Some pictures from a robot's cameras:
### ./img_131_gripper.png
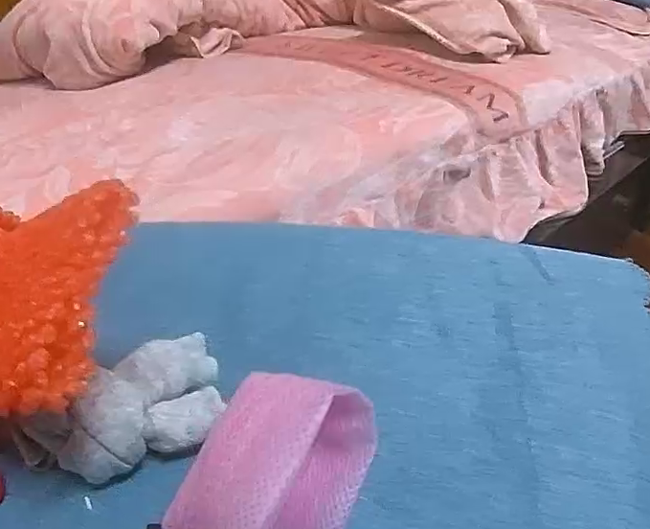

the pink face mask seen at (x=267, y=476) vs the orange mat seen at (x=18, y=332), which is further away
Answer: the orange mat
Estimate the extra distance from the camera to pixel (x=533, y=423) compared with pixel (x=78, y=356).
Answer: about 7.1 cm
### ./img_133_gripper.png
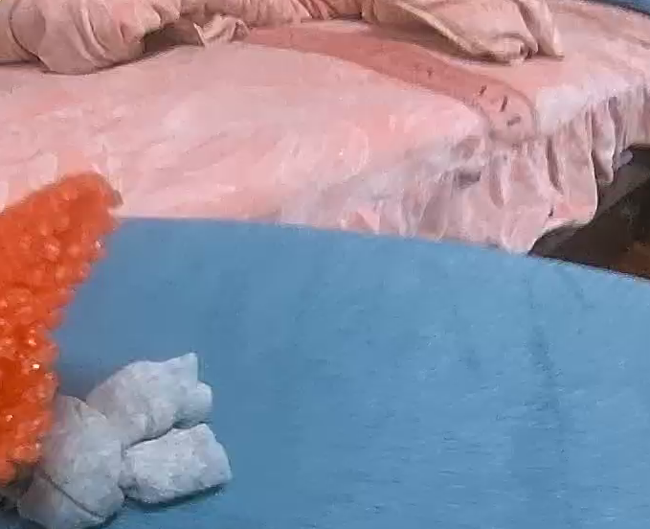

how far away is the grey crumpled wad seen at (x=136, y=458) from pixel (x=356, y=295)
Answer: about 11.9 cm
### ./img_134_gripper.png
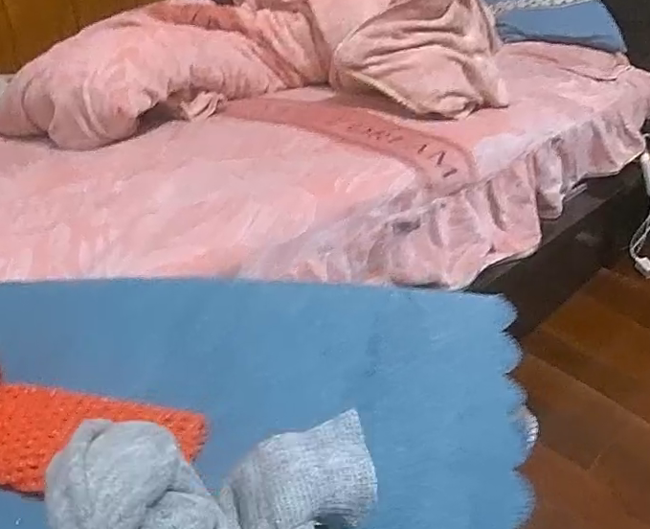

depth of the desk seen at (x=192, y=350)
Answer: about 34.4 cm
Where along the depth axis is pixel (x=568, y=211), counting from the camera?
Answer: about 114.4 cm
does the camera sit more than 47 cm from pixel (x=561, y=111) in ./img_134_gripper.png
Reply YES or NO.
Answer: YES
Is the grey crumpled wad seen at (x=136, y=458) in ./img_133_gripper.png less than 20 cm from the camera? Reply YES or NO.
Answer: YES
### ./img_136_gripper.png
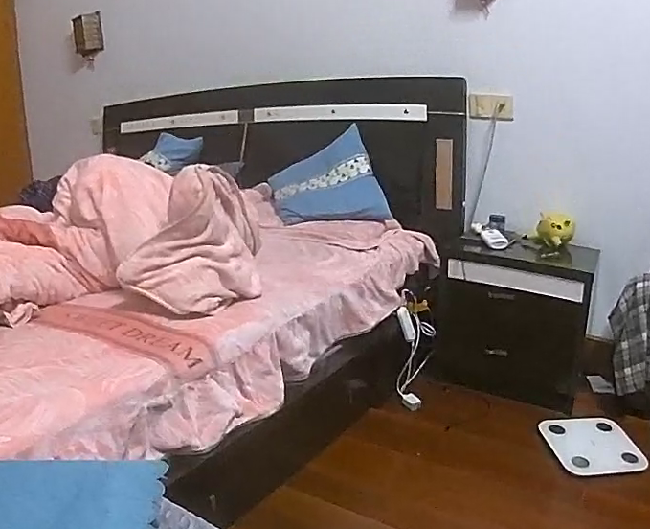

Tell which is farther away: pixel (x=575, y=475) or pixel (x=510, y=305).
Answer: pixel (x=510, y=305)
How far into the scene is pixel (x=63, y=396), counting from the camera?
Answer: about 89.8 cm
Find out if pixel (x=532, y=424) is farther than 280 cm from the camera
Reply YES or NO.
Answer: NO
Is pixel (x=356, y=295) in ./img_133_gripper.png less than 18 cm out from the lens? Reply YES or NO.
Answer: NO
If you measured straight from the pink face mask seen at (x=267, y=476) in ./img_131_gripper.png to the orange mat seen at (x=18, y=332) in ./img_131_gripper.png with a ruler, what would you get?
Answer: about 8.1 cm
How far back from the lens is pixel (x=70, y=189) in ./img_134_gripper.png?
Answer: about 76.9 cm
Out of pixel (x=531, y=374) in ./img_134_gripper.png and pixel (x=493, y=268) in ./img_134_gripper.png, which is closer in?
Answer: pixel (x=493, y=268) in ./img_134_gripper.png
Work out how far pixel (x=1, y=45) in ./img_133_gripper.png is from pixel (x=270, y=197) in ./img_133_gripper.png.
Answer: about 78.0 cm
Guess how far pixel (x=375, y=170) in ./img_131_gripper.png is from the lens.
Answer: about 59.3 cm
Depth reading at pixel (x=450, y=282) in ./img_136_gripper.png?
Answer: about 190.5 cm
